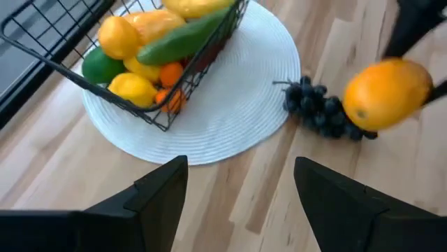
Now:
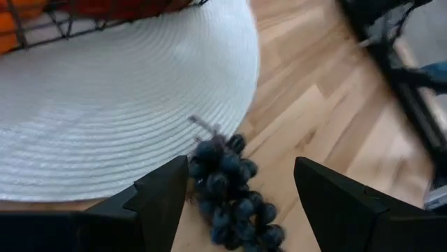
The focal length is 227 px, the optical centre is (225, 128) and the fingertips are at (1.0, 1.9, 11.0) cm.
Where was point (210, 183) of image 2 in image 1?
[303, 104]
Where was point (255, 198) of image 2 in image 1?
[332, 99]
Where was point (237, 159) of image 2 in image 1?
[310, 87]
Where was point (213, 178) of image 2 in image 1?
[303, 101]
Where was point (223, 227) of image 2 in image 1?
[325, 123]
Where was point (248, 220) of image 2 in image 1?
[336, 112]
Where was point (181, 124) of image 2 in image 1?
[270, 89]
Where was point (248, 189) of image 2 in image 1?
[326, 98]
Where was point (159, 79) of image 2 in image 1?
[244, 77]
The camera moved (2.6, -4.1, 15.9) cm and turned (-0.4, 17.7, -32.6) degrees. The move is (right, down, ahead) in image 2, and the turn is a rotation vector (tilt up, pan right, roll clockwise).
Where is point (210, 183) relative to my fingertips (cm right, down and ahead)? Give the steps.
Match in image 1: (303, 104)
Lens distortion: small
Without the rotation = (303, 104) rotated by (0.4, -17.7, 32.6) degrees = (234, 128)
Parallax in y = 128 − 183 = -55 px
Pixels from centre = 128 − 128 = 0 px
Depth = (focal length × move down − pixels from centre × move ahead) ÷ parallax = (227 × (-4.1) − 0 × 15.9) ÷ (-55) = (-930.7 − 0) ÷ (-55) = -930.7 ÷ (-55) = 16.9 cm
Right of the camera = (x − centre x) × depth ÷ focal length = (210 − 225) × 16.9 ÷ 227 = -1.1 cm
Down from the camera = (y − centre y) × depth ÷ focal length = (183 − 128) × 16.9 ÷ 227 = 4.1 cm
From the fingertips = (right, down, depth) − fingertips = (-1.1, 4.1, 16.9) − (1.0, 1.9, 11.0) = (-2.1, 2.2, 5.9) cm
Between the fingers? no
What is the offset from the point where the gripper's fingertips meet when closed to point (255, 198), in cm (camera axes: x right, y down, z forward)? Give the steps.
Match in image 1: (332, 99)
Lens distortion: small
Without the rotation = (332, 99) rotated by (0.4, -17.7, 32.6) degrees = (258, 138)
Parallax in y = 138 − 198 = -60 px
Pixels from centre = 138 − 128 = 10 px
Depth = (focal length × move down − pixels from centre × move ahead) ÷ parallax = (227 × (-4.1) − 10 × 15.9) ÷ (-60) = (-930.7 − 159) ÷ (-60) = -1089.7 ÷ (-60) = 18.2 cm
Right of the camera = (x − centre x) × depth ÷ focal length = (255 − 225) × 18.2 ÷ 227 = 2.4 cm
Down from the camera = (y − centre y) × depth ÷ focal length = (198 − 128) × 18.2 ÷ 227 = 5.6 cm
From the fingertips = (right, down, depth) − fingertips = (2.4, 5.6, 18.2) − (1.0, 1.9, 11.0) = (1.4, 3.7, 7.2) cm
Between the fingers? no
